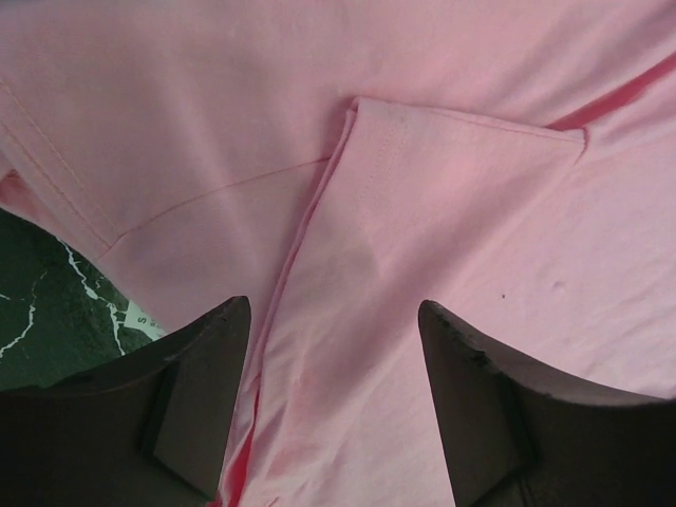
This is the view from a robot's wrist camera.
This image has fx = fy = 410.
In gripper-forward terms, how far away is the pink cloth at 341,163 from the tips? Roughly 5.2 cm ahead of the tips.
Looking at this frame, how far are the fingertips from the small white label at 137,319? Roughly 7.9 cm.
